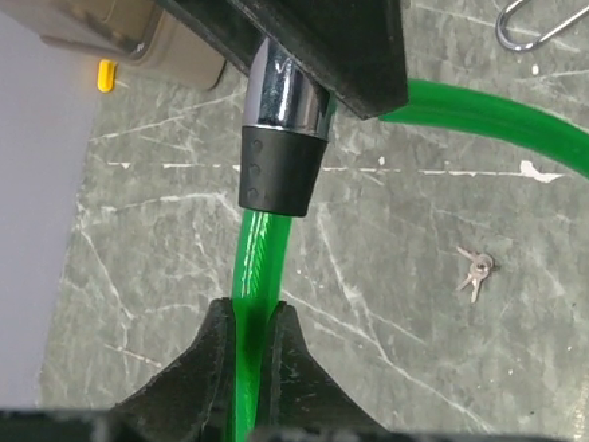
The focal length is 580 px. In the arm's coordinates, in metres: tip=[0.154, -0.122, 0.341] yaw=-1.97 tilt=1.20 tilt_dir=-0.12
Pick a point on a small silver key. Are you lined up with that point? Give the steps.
Small silver key: at (482, 263)
Where the gripper would land if lowered vertically: (550, 359)
Error right in the image ≈ -0.043 m
Error up in the image ≈ 0.073 m
Image right, in the arm's axes = (cos(yaw), sin(yaw)) = (cos(-1.97), sin(-1.97)) = (-0.389, -0.921)
Image up, in the arm's axes = (-sin(yaw), cos(yaw)) = (0.921, -0.389)
Move = error right * image right + error up * image up = -0.043 * (-0.389, -0.921) + 0.073 * (0.921, -0.389) = (0.084, 0.011) m
Goal = tip + move = (0.154, -0.122) + (0.084, 0.011) = (0.238, -0.111) m
Distance to move = sqrt(0.084^2 + 0.011^2) = 0.085 m
Lined up (within 0.02 m)? 0.085 >= 0.02, so no
